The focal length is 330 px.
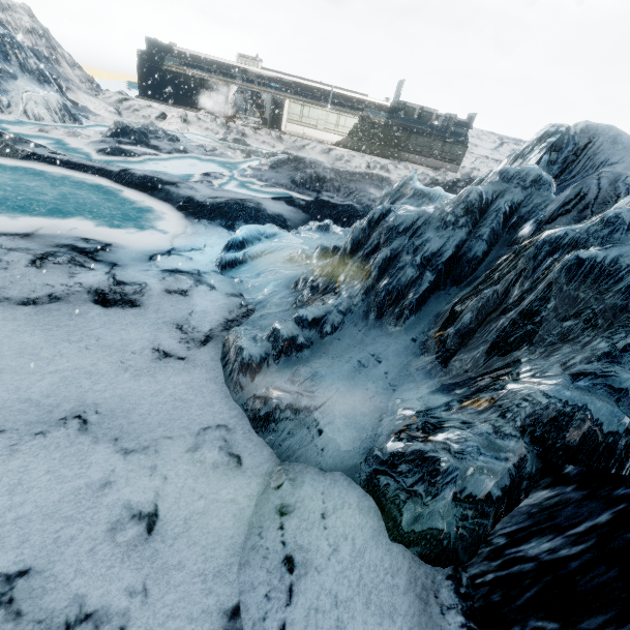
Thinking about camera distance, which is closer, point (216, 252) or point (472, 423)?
point (472, 423)

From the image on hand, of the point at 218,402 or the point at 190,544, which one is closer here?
the point at 190,544

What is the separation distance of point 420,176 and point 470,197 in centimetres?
2946

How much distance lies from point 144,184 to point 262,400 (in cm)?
1269

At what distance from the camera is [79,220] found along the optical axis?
10591 millimetres

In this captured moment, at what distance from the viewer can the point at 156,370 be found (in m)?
5.83

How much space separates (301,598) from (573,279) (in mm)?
4408

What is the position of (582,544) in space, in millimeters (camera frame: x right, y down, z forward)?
(2030, 1742, 2515)

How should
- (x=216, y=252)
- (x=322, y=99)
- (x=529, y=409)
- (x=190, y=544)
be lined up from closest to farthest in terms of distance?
1. (x=529, y=409)
2. (x=190, y=544)
3. (x=216, y=252)
4. (x=322, y=99)

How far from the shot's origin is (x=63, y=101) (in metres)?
20.5

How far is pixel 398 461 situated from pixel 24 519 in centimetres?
423

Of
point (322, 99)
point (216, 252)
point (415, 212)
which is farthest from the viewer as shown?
point (322, 99)

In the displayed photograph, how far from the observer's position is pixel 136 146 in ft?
64.3

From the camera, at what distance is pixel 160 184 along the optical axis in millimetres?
14057

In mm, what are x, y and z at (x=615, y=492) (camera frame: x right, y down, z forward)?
(2220, 1319, 2465)

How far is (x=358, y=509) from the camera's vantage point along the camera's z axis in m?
3.93

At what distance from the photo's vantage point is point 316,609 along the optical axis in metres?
3.30

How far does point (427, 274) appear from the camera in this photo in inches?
210

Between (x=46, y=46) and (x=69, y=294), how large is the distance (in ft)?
103

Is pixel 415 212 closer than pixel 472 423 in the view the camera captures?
No

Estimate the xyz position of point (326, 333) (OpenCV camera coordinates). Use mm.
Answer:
(189, 317, 5597)

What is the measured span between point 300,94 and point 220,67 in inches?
405

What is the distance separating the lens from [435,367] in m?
4.60
